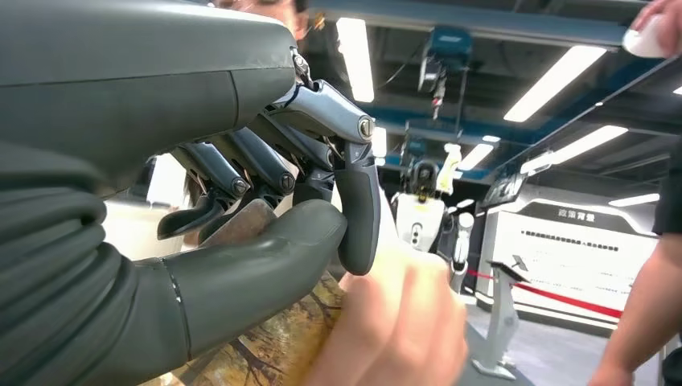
Give me the depth of the surface at (417,236). [m]
Approximately 1.57 m.

